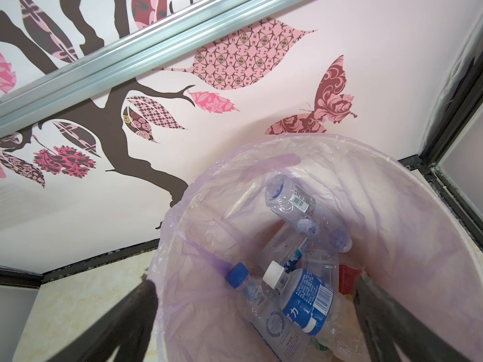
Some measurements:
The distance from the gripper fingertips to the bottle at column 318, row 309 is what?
About 8.2in from the bottle at column 318, row 309.
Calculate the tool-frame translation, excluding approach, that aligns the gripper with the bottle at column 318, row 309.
It's 3.2in to the right and 6.7in down in the gripper's frame.
